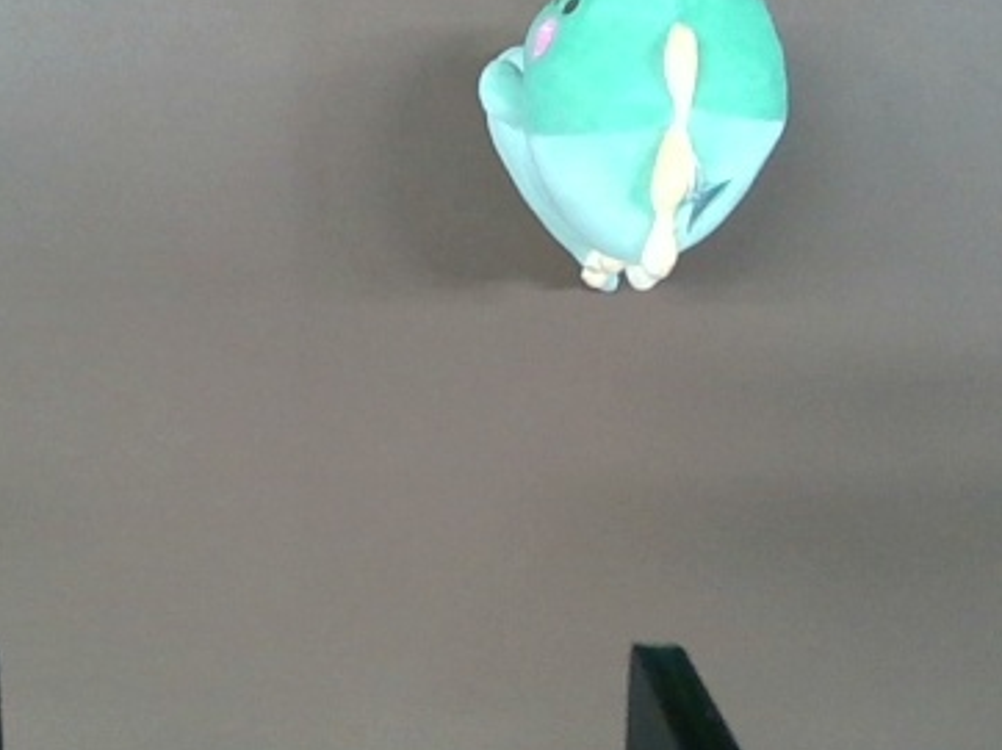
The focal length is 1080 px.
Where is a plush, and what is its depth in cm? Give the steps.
Position in the image: (638, 112)
Edges: (546, 5), (735, 204)
Size in the image = √((735 - 546)² + (204 - 5)²) = 274 px
Real size ≈ 10.9 cm
Distance = focal length · real size / size in the image = 1080 · 10.9 / 274 = 43.0 cm
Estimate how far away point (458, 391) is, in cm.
59.7
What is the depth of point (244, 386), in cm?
60.3
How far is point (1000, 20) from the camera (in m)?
0.555
